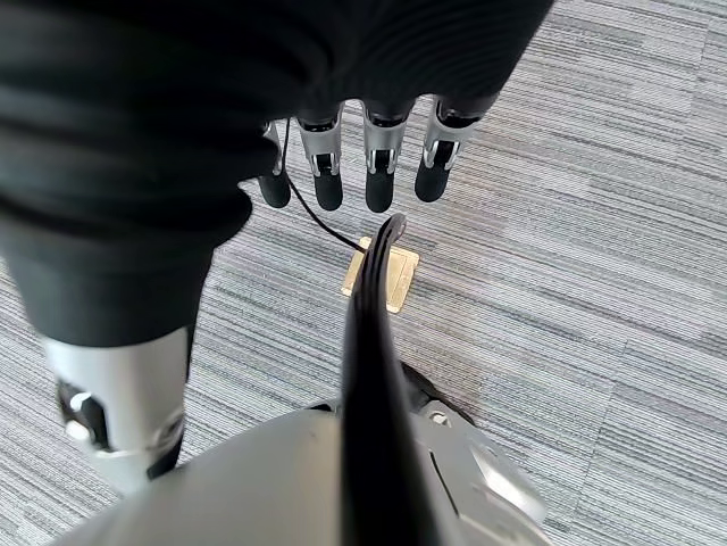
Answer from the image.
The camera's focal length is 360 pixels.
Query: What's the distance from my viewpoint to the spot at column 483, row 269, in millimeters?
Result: 588 millimeters
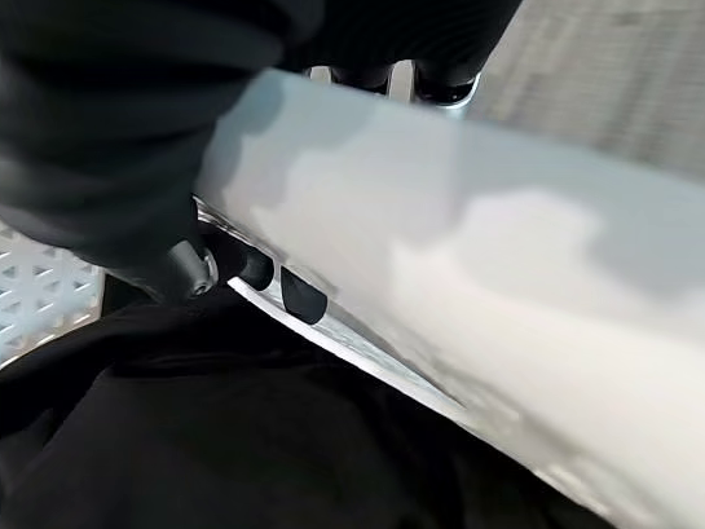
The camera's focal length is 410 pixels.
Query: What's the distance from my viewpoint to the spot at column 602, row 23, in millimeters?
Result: 759 millimeters
